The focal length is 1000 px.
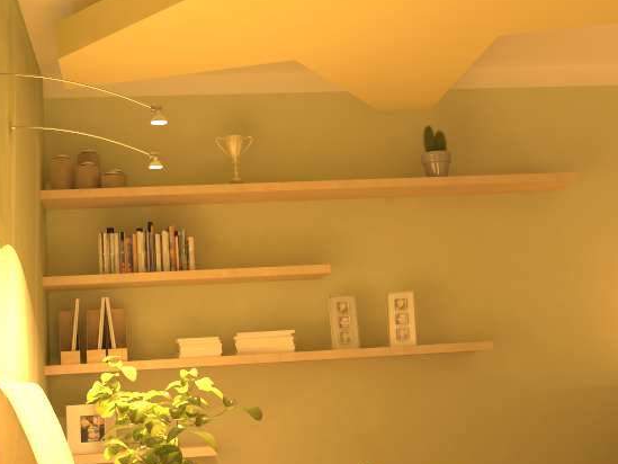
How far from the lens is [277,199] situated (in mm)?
4960

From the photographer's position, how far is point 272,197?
4889 millimetres

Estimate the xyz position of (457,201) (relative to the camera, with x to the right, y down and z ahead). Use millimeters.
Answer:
(761, -159, 5169)

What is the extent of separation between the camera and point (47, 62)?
467 centimetres

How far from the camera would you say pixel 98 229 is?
191 inches

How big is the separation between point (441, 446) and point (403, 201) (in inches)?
48.7

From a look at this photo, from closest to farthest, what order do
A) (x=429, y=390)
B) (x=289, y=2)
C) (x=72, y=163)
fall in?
(x=289, y=2) < (x=72, y=163) < (x=429, y=390)

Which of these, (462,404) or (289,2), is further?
(462,404)

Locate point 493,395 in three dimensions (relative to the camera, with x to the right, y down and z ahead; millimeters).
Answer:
(920, 818, 5047)

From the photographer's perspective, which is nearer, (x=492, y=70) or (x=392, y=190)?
(x=392, y=190)

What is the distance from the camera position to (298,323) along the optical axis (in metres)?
4.94

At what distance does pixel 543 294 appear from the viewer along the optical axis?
5170 millimetres

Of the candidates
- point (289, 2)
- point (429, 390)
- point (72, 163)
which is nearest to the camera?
point (289, 2)

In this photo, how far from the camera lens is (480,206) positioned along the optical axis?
519cm

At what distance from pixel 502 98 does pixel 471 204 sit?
600 millimetres

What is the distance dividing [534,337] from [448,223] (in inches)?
28.3

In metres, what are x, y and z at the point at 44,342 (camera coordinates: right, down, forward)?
(-1.19, 0.50, 4.46)

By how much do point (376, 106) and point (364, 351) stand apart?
1.21m

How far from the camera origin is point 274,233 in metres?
4.98

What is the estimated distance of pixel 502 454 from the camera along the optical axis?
16.4ft

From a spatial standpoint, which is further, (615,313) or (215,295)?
(615,313)

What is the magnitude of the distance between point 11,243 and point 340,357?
1.78m

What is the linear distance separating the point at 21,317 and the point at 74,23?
115cm
